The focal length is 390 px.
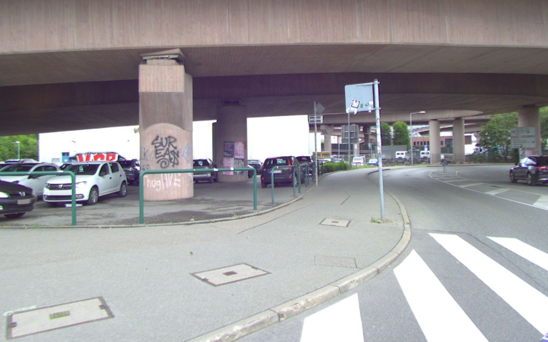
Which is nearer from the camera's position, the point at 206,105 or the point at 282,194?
the point at 282,194

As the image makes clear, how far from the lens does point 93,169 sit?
16163 millimetres

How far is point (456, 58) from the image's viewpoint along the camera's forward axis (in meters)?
18.0

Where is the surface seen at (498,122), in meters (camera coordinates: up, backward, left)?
(9.55, -83.58, -44.96)

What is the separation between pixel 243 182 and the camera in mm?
22997

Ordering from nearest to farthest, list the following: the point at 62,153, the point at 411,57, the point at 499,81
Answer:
the point at 411,57, the point at 499,81, the point at 62,153

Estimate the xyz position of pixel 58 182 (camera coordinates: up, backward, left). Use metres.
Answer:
(-0.39, -12.93, 7.36)

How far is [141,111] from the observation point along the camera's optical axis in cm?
1323

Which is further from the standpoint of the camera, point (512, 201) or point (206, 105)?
point (206, 105)

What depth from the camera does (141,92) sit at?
12577mm

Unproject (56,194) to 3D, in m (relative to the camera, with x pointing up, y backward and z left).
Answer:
(-0.78, -12.77, 7.35)

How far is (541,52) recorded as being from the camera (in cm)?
1835

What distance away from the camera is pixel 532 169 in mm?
22687

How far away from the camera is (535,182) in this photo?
892 inches

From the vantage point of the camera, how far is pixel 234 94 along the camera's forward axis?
79.4ft

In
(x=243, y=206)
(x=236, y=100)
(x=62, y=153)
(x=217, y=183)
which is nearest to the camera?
(x=243, y=206)

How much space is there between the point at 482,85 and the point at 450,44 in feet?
62.4

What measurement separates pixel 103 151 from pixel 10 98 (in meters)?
25.4

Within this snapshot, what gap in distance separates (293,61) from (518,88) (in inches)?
1085

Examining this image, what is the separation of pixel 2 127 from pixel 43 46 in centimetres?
2100

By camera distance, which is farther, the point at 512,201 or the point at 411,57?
the point at 411,57

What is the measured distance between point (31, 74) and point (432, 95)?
27.7m

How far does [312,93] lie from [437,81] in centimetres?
1025
